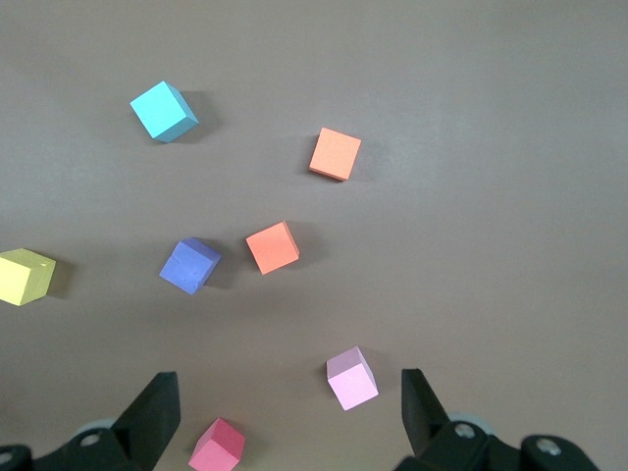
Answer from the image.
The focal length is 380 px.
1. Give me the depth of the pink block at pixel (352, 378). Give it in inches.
23.0 inches
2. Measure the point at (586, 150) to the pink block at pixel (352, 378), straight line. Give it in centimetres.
52.0 centimetres
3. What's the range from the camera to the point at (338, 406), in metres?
0.656 metres
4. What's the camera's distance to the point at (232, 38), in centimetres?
58.2 centimetres
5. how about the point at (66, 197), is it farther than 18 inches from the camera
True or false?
True
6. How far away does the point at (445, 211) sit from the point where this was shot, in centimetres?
61.6 centimetres
